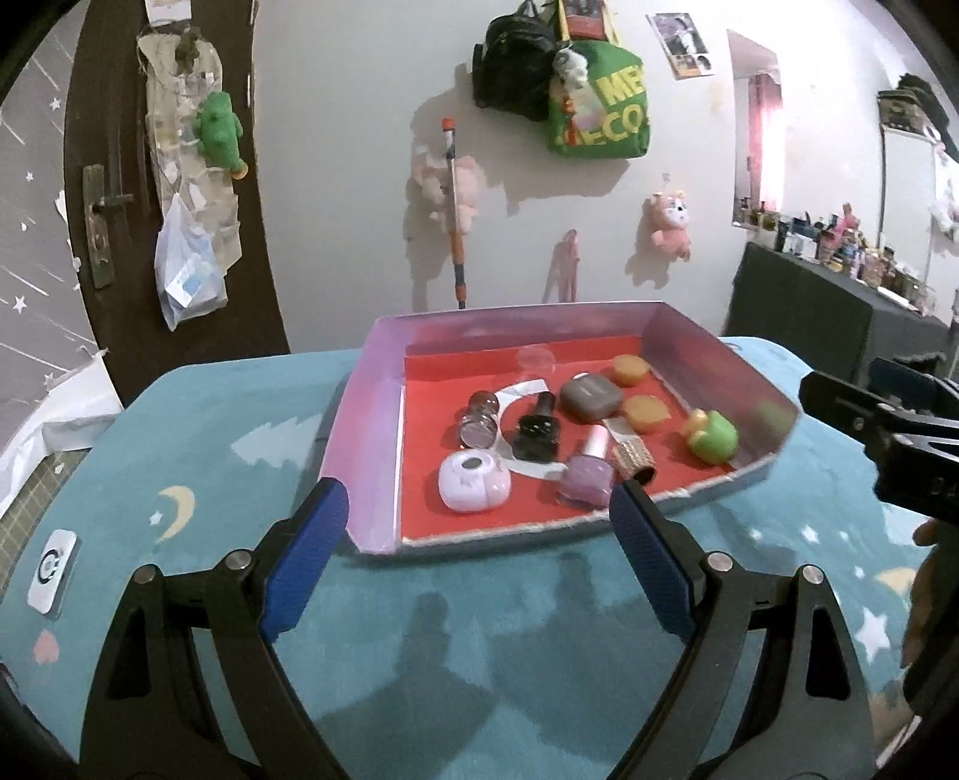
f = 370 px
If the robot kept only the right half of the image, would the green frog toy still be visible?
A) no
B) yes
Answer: B) yes
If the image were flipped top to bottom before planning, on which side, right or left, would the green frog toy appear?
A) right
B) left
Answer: A) right
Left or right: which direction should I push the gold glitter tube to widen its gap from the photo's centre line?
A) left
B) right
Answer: B) right
